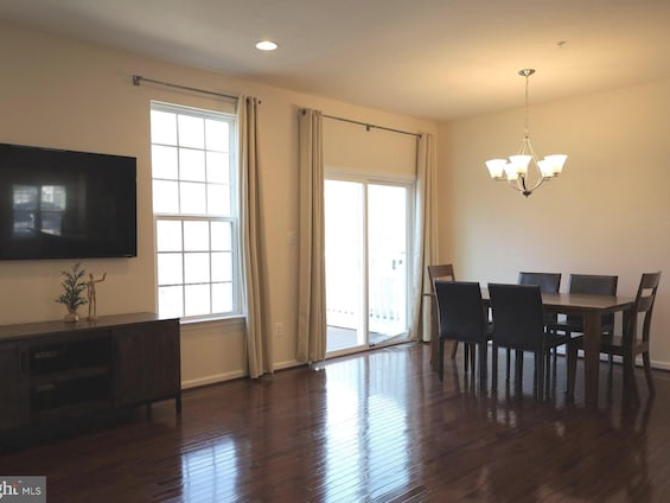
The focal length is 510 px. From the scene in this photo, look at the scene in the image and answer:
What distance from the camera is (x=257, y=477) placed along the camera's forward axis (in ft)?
9.26

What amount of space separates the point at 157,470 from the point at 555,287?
398 centimetres

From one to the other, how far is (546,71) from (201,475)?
432 centimetres

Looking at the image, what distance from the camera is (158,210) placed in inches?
175

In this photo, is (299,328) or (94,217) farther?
(299,328)

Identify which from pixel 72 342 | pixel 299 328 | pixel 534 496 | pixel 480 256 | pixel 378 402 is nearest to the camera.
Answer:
pixel 534 496

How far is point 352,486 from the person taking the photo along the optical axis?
269cm

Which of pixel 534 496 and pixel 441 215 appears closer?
pixel 534 496

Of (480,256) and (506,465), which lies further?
(480,256)

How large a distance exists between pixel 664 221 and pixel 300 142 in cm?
368

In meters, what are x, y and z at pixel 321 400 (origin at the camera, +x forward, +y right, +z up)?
(4.17, -0.10, -1.20)

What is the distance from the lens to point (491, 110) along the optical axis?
243 inches

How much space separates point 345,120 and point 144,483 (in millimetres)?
4187

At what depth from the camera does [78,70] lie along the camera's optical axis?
3.94 m

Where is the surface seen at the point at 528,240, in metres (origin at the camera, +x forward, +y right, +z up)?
(6.00, 2.27, 0.13)

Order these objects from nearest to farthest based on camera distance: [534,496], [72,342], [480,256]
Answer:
1. [534,496]
2. [72,342]
3. [480,256]

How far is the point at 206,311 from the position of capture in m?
4.74

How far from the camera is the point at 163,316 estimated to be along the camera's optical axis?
398cm

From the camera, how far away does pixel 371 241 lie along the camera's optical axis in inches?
246

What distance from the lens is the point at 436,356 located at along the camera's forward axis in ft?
17.0

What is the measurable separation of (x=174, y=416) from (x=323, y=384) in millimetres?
1329

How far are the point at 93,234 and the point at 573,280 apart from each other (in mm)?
4353

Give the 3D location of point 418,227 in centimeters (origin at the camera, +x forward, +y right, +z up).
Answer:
(649, 105, 31)
